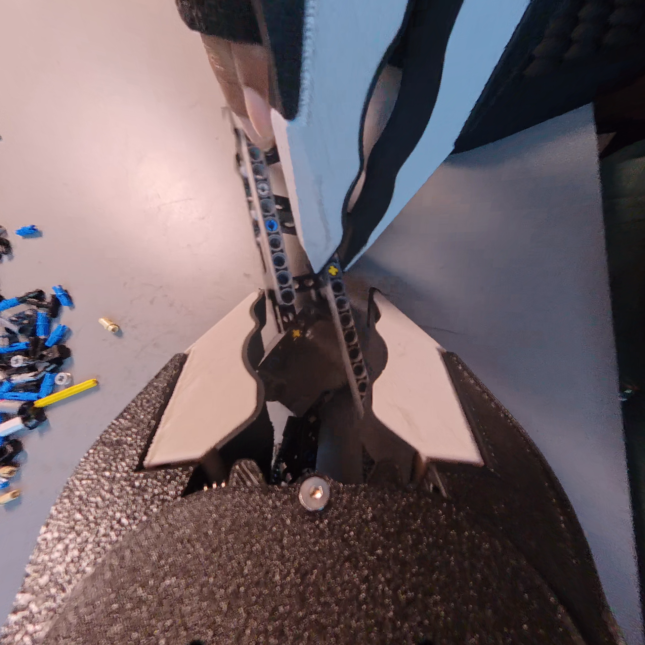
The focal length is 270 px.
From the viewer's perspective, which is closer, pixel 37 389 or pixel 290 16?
pixel 290 16

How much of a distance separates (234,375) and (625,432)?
0.630ft

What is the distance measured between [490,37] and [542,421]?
157 mm

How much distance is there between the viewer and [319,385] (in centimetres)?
12.8

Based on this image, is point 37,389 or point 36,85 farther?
point 36,85

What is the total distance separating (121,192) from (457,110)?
0.224 metres

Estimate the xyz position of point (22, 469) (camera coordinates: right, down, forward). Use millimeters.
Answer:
(-183, 90, 165)

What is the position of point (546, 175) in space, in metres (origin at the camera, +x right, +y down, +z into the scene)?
(0.134, -0.088, 0.162)

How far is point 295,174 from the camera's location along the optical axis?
0.082 meters

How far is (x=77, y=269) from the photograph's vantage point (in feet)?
0.624

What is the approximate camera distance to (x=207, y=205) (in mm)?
188

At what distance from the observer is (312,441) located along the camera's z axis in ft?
0.427

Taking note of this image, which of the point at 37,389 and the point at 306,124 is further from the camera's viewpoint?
the point at 37,389

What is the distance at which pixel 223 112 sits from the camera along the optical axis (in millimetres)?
202

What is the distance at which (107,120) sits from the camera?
214 millimetres

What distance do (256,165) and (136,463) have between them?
117mm

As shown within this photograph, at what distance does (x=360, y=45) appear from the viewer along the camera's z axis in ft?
0.204
